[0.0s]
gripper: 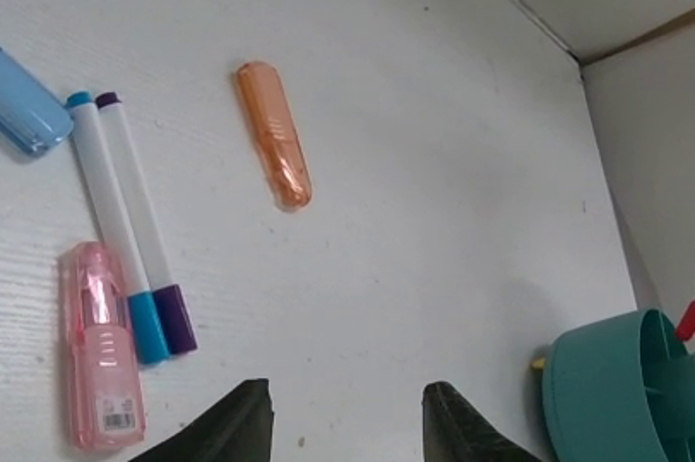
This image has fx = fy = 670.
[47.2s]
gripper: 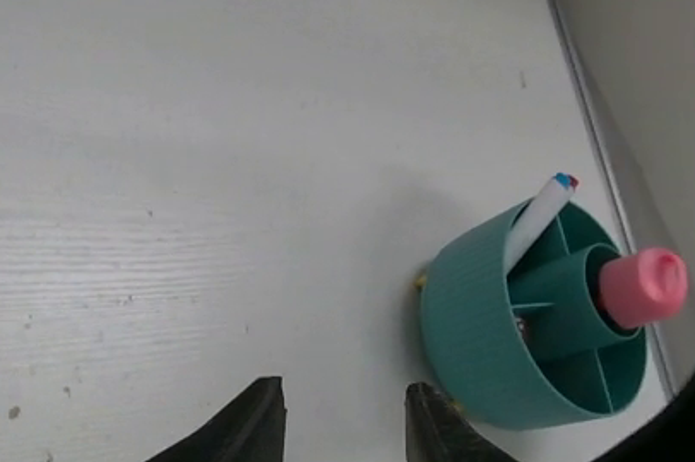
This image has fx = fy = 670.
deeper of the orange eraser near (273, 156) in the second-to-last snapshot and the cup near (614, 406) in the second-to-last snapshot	cup
